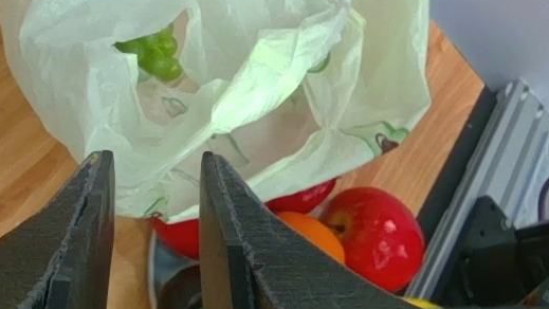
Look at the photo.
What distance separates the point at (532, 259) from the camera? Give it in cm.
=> Relative to the camera, the point at (532, 259) sits at a depth of 62.5 cm.
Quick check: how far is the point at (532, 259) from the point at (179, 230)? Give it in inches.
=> The segment joining the point at (532, 259) and the point at (179, 230) has a length of 13.0 in.
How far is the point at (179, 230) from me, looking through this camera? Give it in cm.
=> The point at (179, 230) is at a depth of 44.2 cm.
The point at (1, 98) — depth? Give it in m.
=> In camera coordinates, the point at (1, 98) has a depth of 0.445 m.
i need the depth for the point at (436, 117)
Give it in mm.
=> The camera is separated from the point at (436, 117) by 764 mm.
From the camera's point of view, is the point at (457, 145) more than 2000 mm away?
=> no
